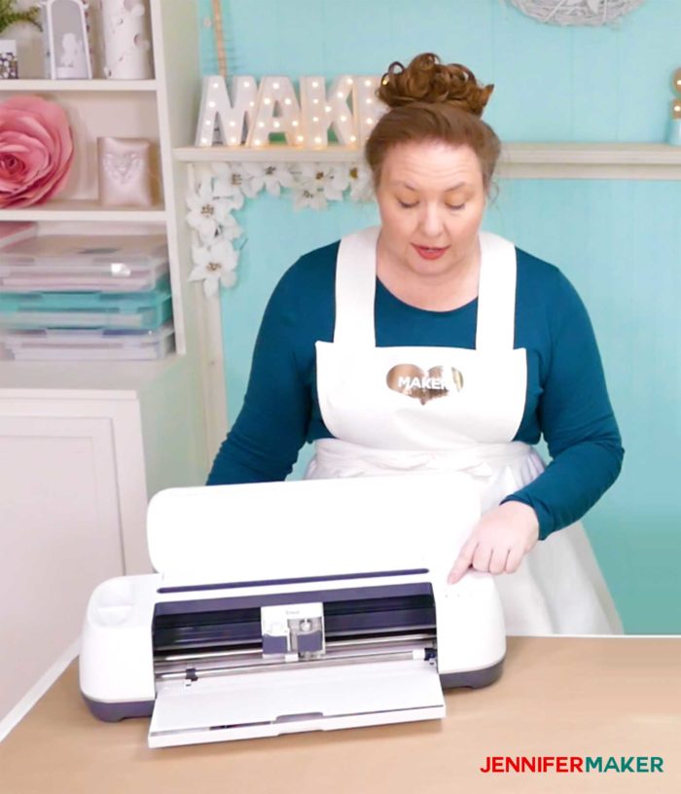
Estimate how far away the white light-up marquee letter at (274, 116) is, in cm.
240.0
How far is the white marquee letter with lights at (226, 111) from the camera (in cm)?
241.0
